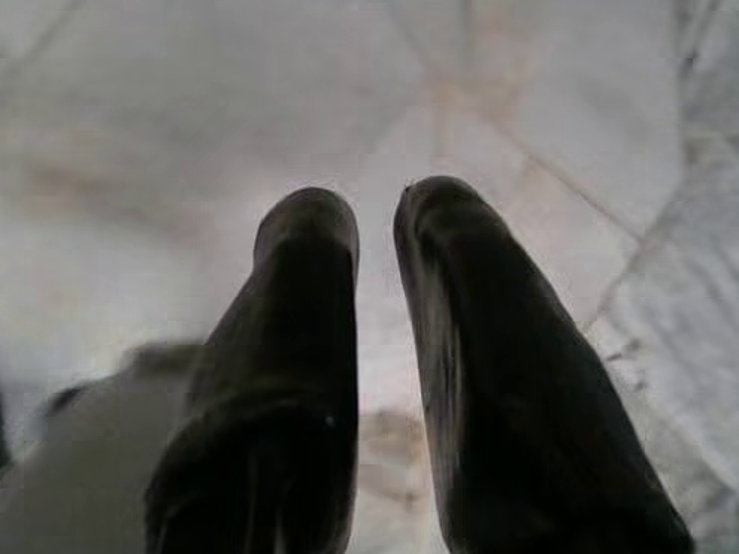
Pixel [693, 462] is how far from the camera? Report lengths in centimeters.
76
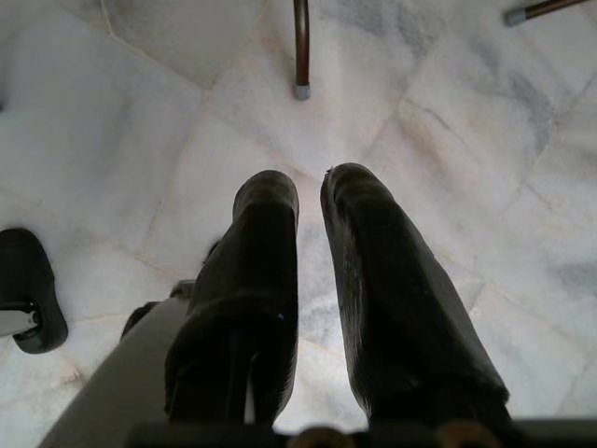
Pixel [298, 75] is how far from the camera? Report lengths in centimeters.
59
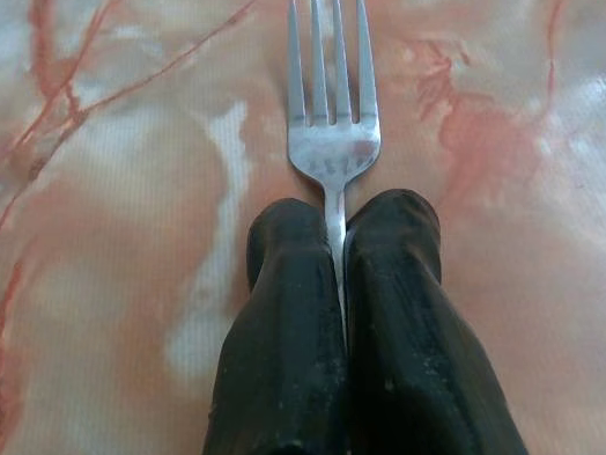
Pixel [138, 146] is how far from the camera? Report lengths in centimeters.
13
